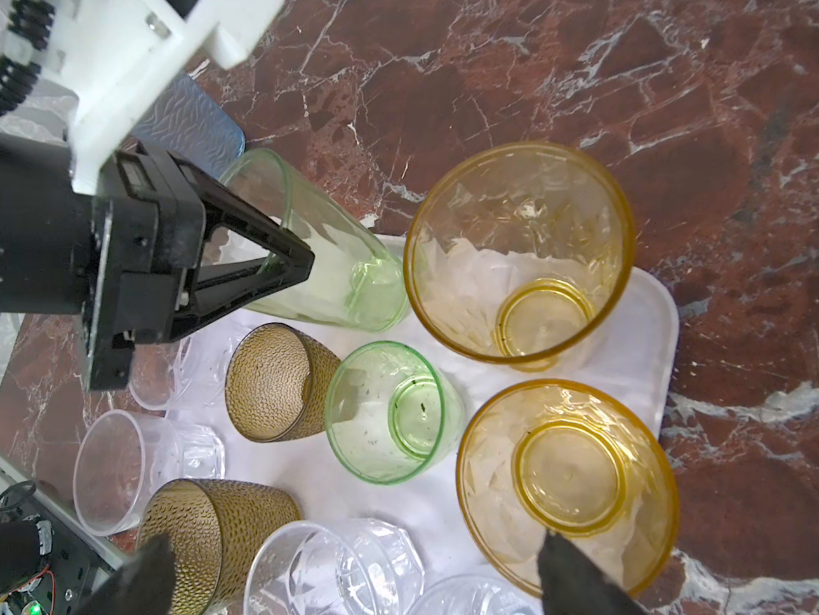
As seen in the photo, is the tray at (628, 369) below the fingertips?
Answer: no
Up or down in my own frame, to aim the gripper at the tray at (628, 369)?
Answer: down
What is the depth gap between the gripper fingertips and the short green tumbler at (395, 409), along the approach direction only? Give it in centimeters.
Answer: 19 cm
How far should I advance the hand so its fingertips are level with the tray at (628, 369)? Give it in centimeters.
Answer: 15 cm
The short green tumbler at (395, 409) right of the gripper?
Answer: yes
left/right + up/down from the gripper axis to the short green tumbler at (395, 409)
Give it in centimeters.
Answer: right by 3 cm, down by 11 cm
